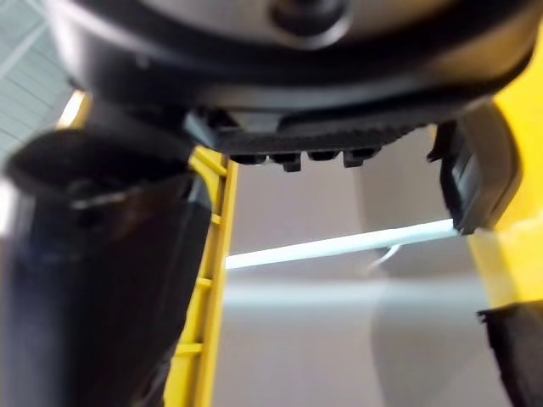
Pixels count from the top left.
Depth estimate for pixel x=176, y=283, please. [inches] Number only.
2.5
Find the distance between pixel x=143, y=314 and the camera. [inches] Number only.
2.2
Camera-to-pixel x=14, y=370 range? [inches] Number only.
1.8
Along the viewing direction, how far away is pixel x=489, y=94? [inches] Number only.
2.1
How far back from the lens is pixel x=355, y=106? [inches] Number only.
2.1
